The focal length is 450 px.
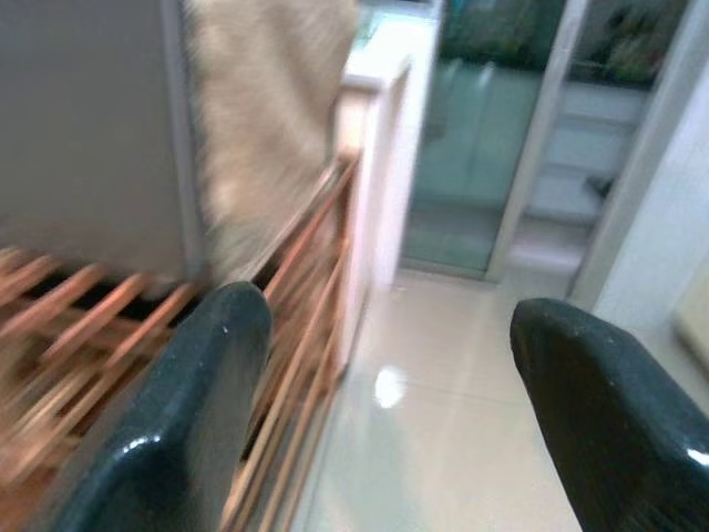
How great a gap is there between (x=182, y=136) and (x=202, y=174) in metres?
0.028

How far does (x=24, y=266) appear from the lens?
41.0 cm

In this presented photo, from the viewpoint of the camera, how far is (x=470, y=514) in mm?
877

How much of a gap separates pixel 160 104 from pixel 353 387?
0.912 meters

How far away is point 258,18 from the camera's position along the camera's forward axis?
13.06 inches

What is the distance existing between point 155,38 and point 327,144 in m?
0.336

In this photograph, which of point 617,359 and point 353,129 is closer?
point 617,359

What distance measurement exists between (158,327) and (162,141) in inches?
5.81

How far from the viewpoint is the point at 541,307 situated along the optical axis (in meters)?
0.091

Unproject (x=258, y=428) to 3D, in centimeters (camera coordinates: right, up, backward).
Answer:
(-11.3, -18.8, -53.0)

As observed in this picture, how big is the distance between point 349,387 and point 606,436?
1.082 m

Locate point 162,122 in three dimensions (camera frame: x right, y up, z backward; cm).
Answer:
(-13.4, 10.1, -31.2)

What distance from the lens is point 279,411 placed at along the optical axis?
1.841ft

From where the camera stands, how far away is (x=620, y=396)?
63 mm

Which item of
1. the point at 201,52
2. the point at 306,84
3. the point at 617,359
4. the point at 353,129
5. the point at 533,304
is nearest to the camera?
the point at 617,359

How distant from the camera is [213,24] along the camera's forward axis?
285 millimetres

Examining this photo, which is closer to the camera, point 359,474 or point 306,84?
point 306,84

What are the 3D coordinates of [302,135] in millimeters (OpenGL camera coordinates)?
(-55, 140, -475)

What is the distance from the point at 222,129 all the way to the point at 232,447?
286 millimetres

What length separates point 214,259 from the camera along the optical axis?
35.7 centimetres

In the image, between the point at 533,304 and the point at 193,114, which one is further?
the point at 193,114

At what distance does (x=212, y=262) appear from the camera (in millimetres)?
360

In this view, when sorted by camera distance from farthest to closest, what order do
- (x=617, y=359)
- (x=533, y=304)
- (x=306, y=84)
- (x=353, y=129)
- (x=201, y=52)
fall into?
1. (x=353, y=129)
2. (x=306, y=84)
3. (x=201, y=52)
4. (x=533, y=304)
5. (x=617, y=359)
